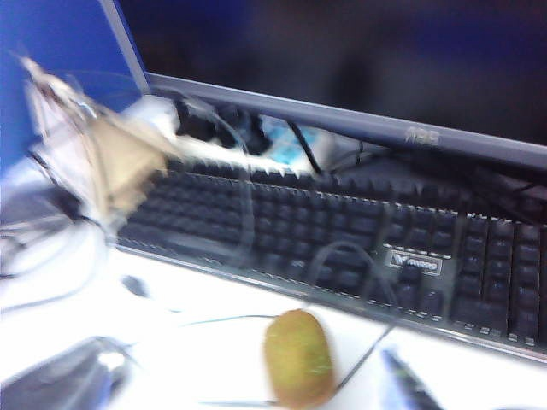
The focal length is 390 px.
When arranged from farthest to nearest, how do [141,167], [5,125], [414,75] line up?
[5,125]
[141,167]
[414,75]

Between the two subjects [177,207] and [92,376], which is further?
[177,207]

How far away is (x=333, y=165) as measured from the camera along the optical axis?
461 mm

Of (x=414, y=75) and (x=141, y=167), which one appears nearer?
(x=414, y=75)

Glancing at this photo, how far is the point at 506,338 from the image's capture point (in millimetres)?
276

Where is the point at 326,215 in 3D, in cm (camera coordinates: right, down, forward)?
(4.6, 1.2, 37.5)

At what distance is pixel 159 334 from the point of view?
1.191ft

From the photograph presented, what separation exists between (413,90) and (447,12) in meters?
0.055

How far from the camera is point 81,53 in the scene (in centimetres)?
59.5

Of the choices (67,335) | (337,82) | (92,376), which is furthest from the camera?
(67,335)

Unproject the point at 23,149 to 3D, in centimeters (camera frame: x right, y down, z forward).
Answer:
(-37.0, -7.8, 56.6)

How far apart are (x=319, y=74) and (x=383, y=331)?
21.7 centimetres

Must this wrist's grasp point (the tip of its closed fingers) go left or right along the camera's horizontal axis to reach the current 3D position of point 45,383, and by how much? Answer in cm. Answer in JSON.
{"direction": "left", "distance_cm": 17.3}

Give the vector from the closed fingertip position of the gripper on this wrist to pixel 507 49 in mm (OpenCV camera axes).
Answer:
(140, -125, 127)

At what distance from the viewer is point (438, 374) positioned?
0.297m

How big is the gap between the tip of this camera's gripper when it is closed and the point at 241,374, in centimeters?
25.1

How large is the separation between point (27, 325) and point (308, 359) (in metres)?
0.304

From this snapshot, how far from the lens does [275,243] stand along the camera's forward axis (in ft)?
1.208

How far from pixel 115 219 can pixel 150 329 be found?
17.8 cm

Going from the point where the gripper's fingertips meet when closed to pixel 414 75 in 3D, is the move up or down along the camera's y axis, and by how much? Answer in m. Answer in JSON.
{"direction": "up", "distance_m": 0.124}

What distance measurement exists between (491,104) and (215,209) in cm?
27.2

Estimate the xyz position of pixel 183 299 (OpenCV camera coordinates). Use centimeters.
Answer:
(-9.4, 9.5, 38.7)

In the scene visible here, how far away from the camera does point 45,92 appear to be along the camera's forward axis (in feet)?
1.501

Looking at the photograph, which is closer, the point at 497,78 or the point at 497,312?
the point at 497,78

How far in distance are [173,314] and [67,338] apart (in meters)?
0.105

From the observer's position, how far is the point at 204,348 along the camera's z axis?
34.5cm

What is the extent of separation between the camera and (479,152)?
0.271 m
